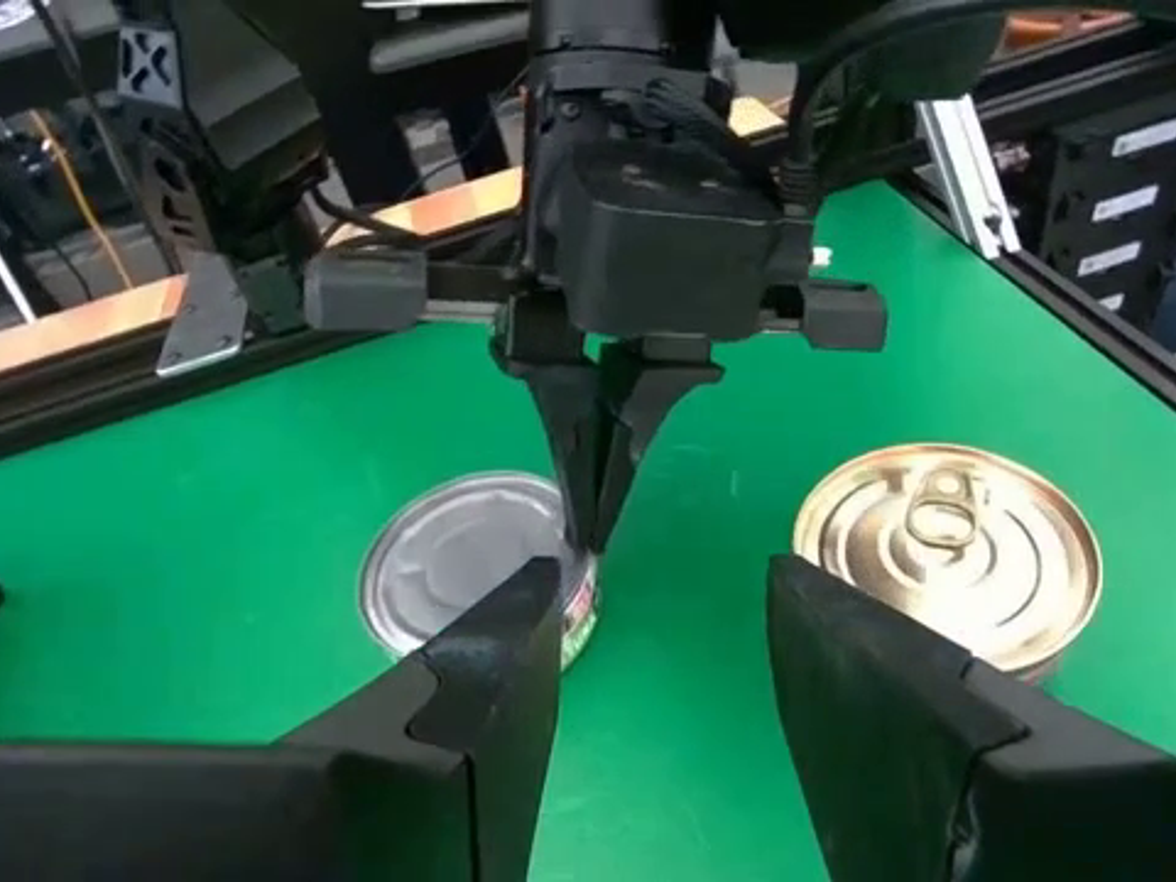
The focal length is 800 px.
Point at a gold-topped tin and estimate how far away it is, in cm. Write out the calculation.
Location: (932, 523)
Edge pixels: (838, 469), (1091, 613)
Size in pixels = sqrt((1091 - 838)**2 + (613 - 469)**2) = 291 px
Actual size ~ 8.1 cm
Distance from the camera = focal length * actual size / size in pixels = 800 * 8.1 / 291 = 22.3 cm
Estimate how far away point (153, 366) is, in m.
0.47
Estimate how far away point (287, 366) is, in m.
0.46
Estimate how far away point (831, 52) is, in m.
0.20
